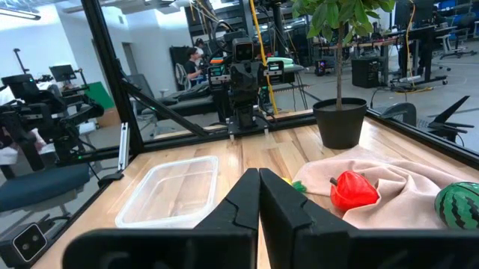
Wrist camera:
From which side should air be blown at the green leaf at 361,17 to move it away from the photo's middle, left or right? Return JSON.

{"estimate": "left"}

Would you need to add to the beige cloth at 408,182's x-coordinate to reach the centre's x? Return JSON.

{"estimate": "no"}

